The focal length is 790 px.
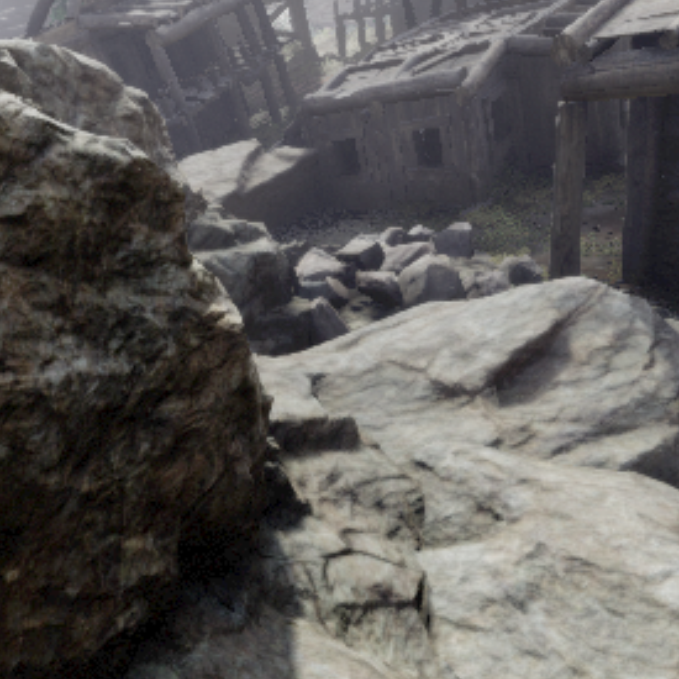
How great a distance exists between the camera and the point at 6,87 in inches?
363

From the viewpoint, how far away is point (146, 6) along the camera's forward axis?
26396 millimetres

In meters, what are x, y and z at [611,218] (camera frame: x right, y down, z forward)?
(5.62, -2.43, 17.92)

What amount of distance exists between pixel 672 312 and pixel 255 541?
9.85 m

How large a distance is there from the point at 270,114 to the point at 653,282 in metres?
22.7

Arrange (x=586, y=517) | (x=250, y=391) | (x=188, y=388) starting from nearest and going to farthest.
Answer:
(x=188, y=388) → (x=250, y=391) → (x=586, y=517)

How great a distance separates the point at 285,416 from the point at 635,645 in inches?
148

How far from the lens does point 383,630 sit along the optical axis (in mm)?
5909

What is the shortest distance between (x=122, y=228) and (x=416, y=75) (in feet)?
52.8

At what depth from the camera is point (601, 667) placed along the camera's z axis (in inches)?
228

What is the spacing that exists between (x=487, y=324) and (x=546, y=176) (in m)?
11.6

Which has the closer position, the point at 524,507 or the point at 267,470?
the point at 267,470

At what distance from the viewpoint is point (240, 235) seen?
12968mm

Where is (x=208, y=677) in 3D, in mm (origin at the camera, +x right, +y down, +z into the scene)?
(-776, 2005, 4420)

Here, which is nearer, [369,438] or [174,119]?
[369,438]

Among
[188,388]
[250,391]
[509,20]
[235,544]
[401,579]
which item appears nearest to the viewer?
[188,388]

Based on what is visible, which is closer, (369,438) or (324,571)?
(324,571)

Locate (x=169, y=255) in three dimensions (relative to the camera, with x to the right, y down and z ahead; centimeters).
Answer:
(-109, -51, 498)

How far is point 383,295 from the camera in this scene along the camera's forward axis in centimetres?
1401

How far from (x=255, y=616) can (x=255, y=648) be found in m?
0.45

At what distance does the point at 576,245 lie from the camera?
1313 cm

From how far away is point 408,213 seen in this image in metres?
20.3

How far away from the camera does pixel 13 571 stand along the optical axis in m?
3.76
